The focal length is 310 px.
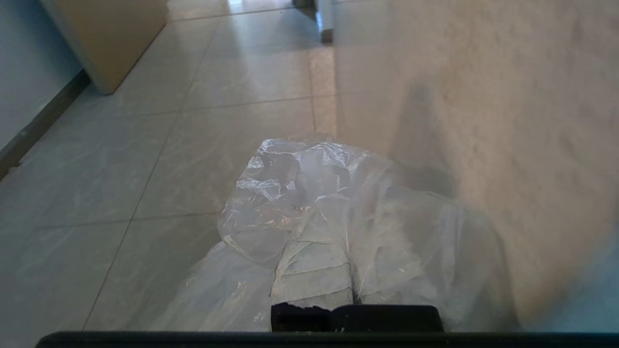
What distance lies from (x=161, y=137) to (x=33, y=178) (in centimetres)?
47.5

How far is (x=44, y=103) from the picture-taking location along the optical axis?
1.426 metres

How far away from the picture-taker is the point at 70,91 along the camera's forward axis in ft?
5.163

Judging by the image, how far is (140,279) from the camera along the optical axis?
33.32 inches

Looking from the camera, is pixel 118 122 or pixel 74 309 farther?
pixel 118 122

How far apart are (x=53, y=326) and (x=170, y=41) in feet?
5.913

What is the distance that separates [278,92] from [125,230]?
857 mm

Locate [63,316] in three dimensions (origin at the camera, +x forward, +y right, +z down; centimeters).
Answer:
(79.2, -62.5, 35.5)

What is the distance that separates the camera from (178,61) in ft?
5.919

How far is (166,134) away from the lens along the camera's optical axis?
4.306ft

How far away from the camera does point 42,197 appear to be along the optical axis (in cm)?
110.6

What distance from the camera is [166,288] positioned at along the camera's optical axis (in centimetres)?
82.2

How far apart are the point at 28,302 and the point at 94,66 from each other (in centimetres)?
111.0

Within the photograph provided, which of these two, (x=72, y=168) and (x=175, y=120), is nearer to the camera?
(x=72, y=168)

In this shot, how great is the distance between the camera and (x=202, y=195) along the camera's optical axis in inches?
41.10

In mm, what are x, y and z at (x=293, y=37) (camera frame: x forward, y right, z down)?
(1900, -102, -837)

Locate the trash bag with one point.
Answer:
(295, 188)

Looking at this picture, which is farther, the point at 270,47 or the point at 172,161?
the point at 270,47
